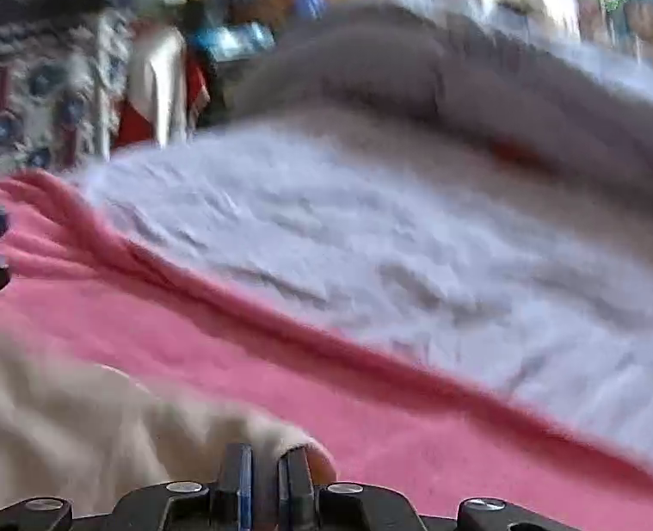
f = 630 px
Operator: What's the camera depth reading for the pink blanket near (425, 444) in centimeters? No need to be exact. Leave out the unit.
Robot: 34
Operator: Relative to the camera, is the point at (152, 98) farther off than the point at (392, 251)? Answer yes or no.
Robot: yes
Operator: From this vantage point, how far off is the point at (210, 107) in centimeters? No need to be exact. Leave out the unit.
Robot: 177
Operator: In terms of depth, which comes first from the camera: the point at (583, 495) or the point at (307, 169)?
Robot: point at (583, 495)
